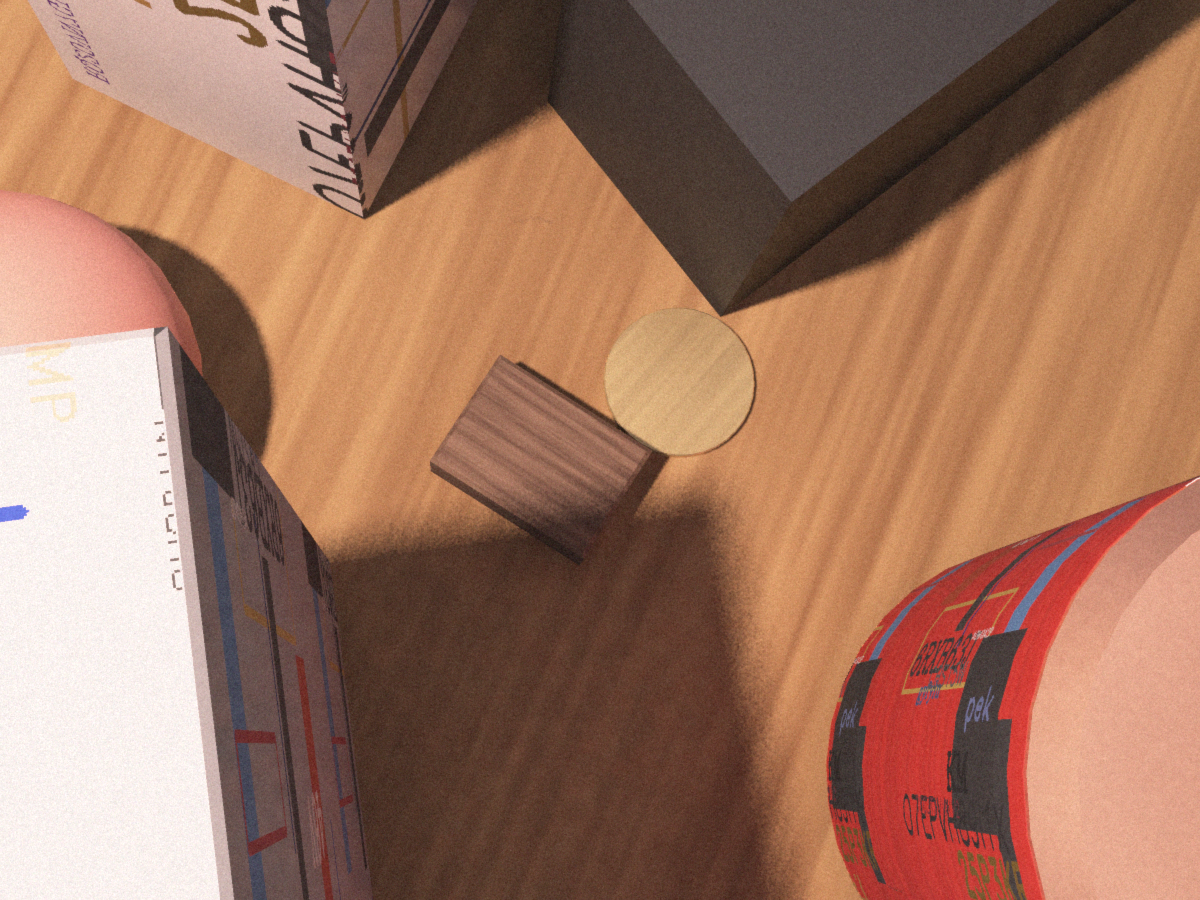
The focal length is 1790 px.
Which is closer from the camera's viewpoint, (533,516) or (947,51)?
(947,51)

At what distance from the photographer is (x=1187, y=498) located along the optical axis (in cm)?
19.0

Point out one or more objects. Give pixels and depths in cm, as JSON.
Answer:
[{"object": "block", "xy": [539, 459], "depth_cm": 28.1}]

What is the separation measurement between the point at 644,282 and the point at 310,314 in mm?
56

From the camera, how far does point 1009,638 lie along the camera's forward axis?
20.4cm

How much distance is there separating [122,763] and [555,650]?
0.561 ft

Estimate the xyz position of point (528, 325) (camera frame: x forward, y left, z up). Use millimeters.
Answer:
(297, 12, 21)

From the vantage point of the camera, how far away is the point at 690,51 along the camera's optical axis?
23.9 cm

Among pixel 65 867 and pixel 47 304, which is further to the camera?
pixel 47 304

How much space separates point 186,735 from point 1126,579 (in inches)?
4.16

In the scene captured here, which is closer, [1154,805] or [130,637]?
[130,637]

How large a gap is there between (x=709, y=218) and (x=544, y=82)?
0.166 ft

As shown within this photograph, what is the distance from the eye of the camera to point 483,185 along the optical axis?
30.0cm

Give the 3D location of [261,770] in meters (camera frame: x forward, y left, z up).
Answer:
(0.147, 0.028, -0.026)

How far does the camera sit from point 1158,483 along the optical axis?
0.987ft

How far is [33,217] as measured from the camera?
0.25 meters

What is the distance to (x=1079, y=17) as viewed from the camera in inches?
10.96

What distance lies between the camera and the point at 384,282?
0.971ft
